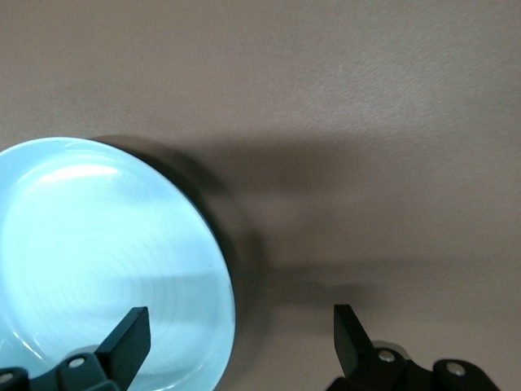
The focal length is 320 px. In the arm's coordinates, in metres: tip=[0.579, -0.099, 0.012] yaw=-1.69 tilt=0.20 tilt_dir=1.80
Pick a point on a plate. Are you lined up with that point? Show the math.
Plate: at (105, 261)
Where the gripper would land: (251, 290)
Offset right in the picture: about -0.094 m
Offset up in the picture: about 0.013 m
Picture right, in the arm's axes = (cos(yaw), sin(yaw)) = (cos(-1.69), sin(-1.69)) = (-0.119, -0.993)
Picture up, in the arm's axes = (-sin(yaw), cos(yaw)) = (0.993, -0.119)
Move = offset right * picture right + offset up * picture up = -0.094 * (-0.119, -0.993) + 0.013 * (0.993, -0.119) = (0.024, 0.092) m
Goal = tip + move = (0.579, -0.099) + (0.024, 0.092) = (0.603, -0.007) m
Length of the move = sqrt(0.024^2 + 0.092^2) = 0.095 m
Lined up (within 0.02 m)? 0.095 >= 0.02, so no
